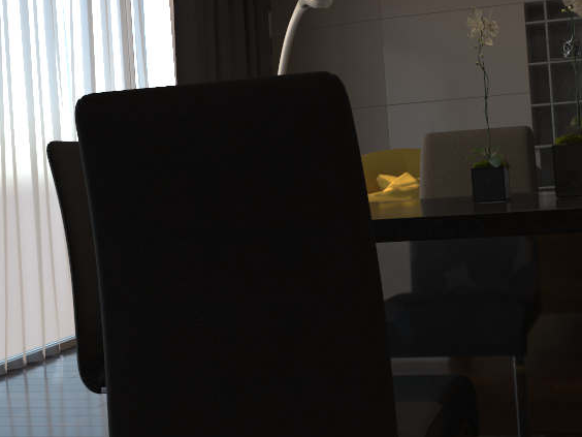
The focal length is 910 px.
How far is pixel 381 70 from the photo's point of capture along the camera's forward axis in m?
7.21

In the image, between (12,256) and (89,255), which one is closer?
(89,255)

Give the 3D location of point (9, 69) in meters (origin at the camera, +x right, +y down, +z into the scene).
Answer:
(-1.39, -0.75, 4.79)

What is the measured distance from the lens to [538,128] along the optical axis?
23.4 feet

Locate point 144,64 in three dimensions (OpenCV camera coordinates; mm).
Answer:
(-952, -1021, 6172)

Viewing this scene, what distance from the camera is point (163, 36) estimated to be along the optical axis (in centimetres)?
677

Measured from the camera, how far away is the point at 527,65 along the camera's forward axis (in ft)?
22.2

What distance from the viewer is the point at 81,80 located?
548 centimetres

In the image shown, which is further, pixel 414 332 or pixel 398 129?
pixel 398 129

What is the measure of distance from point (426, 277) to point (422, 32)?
17.6 feet

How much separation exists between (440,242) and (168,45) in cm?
520

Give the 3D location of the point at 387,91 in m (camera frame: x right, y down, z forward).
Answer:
(0.77, -1.01, 7.20)

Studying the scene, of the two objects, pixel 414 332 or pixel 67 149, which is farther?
pixel 67 149

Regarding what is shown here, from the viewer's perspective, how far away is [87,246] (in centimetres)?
217

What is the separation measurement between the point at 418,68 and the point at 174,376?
6.12m

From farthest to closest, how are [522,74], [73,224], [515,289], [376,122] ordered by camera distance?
[376,122] → [522,74] → [73,224] → [515,289]

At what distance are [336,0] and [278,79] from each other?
6480mm

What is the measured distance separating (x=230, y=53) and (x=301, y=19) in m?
1.12

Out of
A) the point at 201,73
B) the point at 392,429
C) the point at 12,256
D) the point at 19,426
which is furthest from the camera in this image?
the point at 201,73

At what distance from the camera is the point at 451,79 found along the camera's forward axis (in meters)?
7.00

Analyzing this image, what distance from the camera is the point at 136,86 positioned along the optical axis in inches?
243

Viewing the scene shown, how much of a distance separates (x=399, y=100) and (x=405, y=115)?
0.41ft

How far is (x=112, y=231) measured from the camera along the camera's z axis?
1.24 metres
